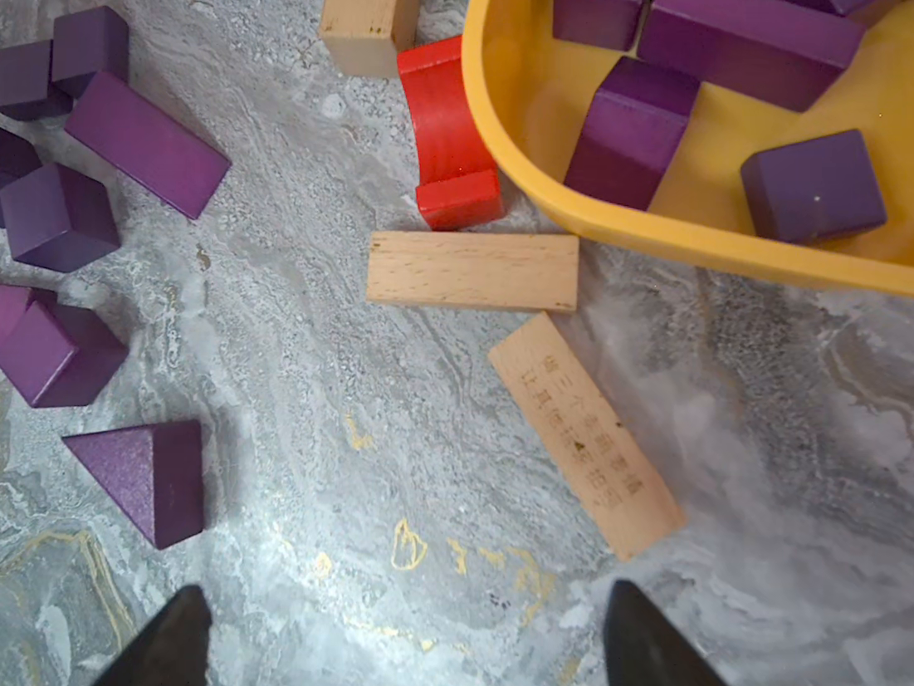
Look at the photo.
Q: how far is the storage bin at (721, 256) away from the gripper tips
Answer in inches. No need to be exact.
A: Distance is 4 in.
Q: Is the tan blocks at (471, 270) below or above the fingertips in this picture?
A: The tan blocks at (471, 270) appears above the fingertips in the picture.
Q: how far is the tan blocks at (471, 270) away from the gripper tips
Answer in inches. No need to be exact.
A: Distance is 5 in.
